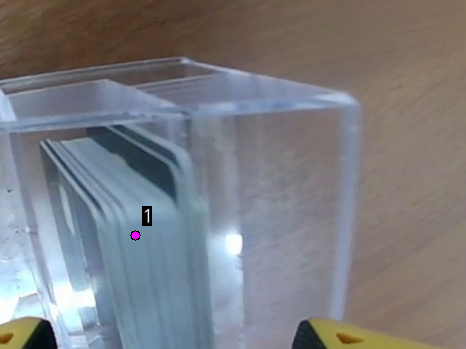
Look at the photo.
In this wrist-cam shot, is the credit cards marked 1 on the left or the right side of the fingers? left
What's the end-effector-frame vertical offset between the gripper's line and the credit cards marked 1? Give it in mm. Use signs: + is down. -26
